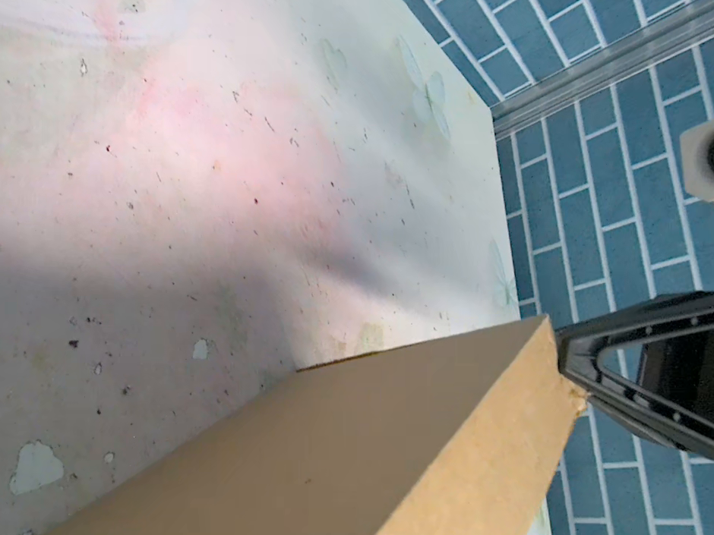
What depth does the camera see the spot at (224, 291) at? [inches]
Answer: The camera is 10.9 in from the spot at (224, 291).
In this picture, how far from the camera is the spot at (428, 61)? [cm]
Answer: Close to 64.7 cm.
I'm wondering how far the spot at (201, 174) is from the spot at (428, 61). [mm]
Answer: The distance is about 421 mm.
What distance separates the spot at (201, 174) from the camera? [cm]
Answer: 28.8 cm from the camera.
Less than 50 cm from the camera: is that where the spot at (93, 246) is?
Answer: yes
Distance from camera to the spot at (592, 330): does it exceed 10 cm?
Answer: yes
